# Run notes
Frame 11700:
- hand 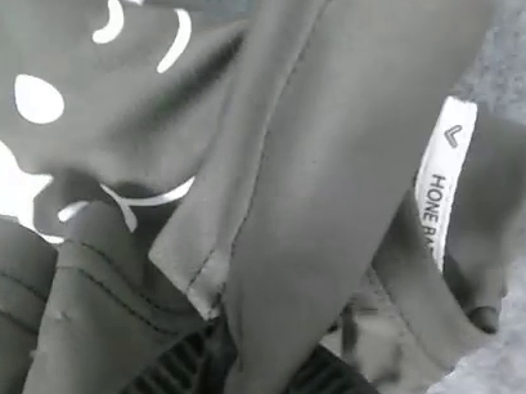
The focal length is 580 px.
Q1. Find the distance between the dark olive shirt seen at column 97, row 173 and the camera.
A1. About 148 millimeters.

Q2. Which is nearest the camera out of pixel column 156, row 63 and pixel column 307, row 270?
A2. Pixel column 307, row 270.

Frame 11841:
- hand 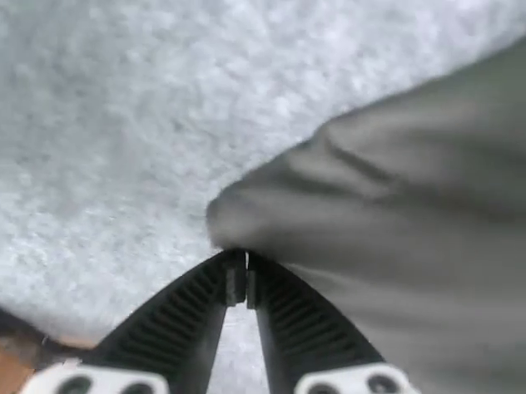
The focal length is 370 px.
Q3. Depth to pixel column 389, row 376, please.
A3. About 74 millimeters.

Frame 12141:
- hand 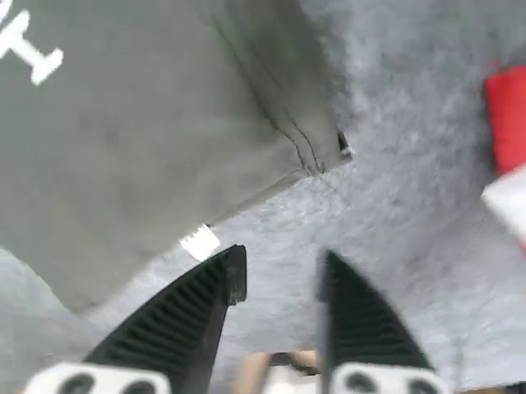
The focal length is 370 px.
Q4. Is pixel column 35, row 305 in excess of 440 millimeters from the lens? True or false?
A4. False.

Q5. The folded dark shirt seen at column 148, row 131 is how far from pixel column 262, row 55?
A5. About 61 millimeters.

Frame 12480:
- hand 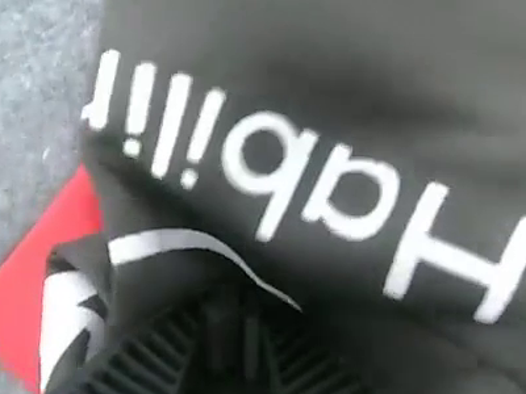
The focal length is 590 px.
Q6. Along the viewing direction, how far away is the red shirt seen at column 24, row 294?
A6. About 165 millimeters.

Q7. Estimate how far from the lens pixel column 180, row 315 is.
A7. About 118 millimeters.

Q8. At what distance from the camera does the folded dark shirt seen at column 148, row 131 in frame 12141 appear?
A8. About 168 millimeters.

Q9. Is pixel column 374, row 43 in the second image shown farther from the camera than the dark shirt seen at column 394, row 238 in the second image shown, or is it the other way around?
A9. The dark shirt seen at column 394, row 238 in the second image shown.

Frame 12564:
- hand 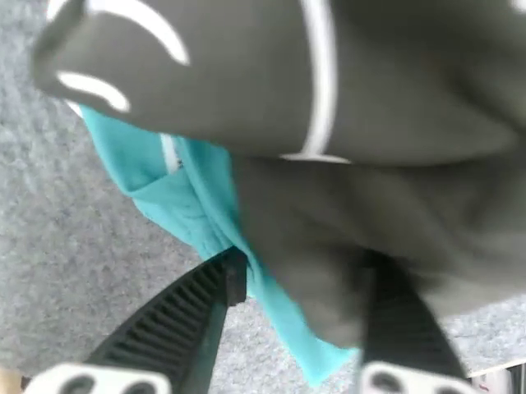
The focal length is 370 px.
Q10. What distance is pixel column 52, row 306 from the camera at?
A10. About 176 millimeters.

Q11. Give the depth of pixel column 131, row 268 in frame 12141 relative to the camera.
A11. About 214 millimeters.

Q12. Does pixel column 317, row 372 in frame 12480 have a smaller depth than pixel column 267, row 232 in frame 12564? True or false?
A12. True.

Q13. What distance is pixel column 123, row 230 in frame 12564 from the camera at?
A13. About 170 millimeters.

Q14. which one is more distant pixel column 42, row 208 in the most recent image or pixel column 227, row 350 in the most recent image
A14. Pixel column 227, row 350 in the most recent image.

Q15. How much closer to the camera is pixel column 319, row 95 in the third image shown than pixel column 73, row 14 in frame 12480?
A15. 29 millimeters.

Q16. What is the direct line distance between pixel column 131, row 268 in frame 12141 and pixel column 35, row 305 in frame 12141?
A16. About 74 millimeters.

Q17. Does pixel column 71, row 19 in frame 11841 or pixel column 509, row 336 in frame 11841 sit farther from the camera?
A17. Pixel column 509, row 336 in frame 11841.

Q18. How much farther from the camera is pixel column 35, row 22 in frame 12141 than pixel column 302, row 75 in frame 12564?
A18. 42 millimeters.

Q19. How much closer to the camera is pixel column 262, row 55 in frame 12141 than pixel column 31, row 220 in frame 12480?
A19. 35 millimeters.

